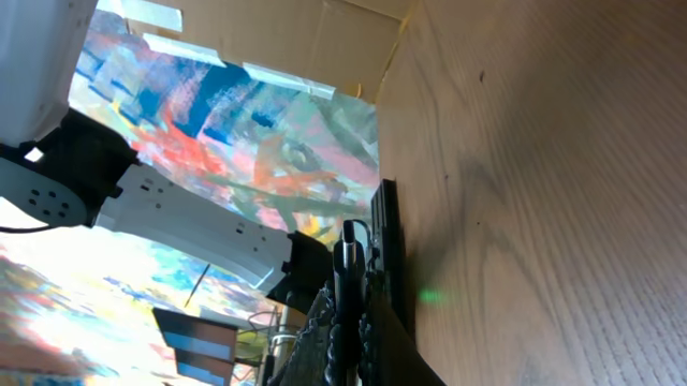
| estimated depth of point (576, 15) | 27 centimeters |
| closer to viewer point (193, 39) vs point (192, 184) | Point (193, 39) |
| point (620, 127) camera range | 21 centimeters |
